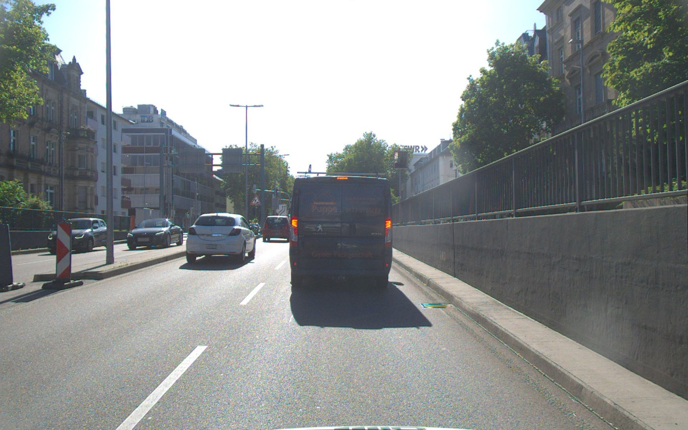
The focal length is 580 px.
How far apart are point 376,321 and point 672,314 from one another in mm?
4275

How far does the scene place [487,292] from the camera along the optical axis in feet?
32.5

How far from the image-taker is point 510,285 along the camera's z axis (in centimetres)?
871

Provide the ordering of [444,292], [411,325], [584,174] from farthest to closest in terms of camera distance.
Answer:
[444,292] > [411,325] > [584,174]

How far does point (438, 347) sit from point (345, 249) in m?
4.56

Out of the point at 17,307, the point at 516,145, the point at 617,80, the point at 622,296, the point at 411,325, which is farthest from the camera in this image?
the point at 516,145

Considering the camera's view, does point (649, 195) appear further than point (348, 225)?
No

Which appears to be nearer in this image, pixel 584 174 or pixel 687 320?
pixel 687 320

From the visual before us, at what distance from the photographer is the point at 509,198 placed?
9812 millimetres

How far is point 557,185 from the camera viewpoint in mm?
7711

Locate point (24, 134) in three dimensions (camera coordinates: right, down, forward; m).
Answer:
(-29.14, -6.62, 51.89)

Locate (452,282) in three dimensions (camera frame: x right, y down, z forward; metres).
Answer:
(2.04, 1.34, 11.47)

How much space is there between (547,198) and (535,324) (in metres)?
1.84

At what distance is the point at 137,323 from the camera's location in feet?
25.8

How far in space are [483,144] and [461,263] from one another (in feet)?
99.7

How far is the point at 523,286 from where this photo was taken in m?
8.14

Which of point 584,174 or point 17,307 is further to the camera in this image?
point 17,307

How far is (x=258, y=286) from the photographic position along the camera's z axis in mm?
11709

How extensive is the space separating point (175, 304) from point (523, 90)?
35109mm

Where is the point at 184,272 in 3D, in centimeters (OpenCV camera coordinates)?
(-413, 145, 1446)

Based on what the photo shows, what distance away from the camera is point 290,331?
24.5 feet

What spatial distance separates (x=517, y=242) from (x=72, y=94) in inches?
2428

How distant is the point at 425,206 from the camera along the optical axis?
60.1ft
